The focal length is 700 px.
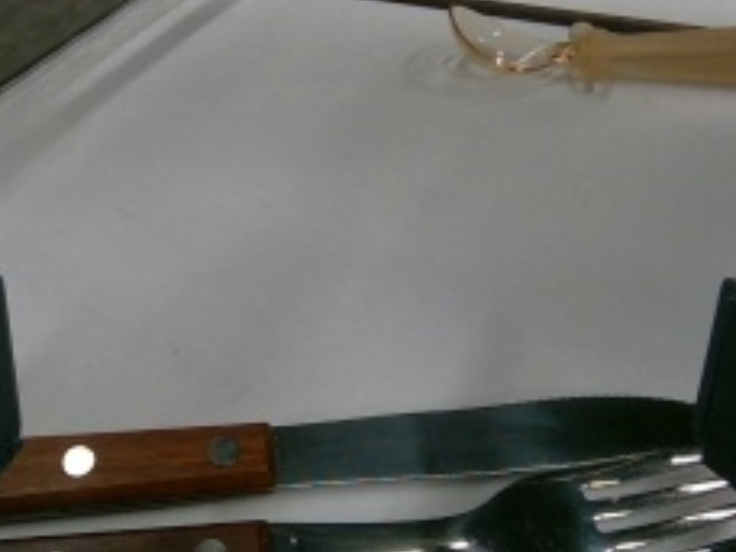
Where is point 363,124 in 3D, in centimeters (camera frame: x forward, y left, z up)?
(22.0, 0.2, 4.8)

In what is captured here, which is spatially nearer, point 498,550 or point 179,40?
point 498,550

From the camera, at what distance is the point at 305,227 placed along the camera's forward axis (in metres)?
0.189

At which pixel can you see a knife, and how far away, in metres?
(337, 447), 0.143 metres

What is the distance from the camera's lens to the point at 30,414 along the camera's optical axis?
5.60 inches

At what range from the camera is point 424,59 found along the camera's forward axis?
0.248 metres

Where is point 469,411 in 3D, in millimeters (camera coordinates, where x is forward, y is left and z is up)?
(154, -21, -29)

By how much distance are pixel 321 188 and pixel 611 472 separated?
0.103 m

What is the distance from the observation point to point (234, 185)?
0.195 metres

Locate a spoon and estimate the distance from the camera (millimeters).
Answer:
(644, 50), 248 millimeters

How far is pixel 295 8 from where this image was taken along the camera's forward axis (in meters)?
0.258

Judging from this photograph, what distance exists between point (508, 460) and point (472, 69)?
0.149 metres

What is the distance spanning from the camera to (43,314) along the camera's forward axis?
15.8 centimetres

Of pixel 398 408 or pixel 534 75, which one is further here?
pixel 534 75

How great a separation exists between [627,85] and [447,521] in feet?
0.591

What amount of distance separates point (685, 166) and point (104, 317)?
181mm

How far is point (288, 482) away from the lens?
137 millimetres

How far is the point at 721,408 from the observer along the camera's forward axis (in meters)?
0.088

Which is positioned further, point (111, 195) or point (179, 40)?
point (179, 40)
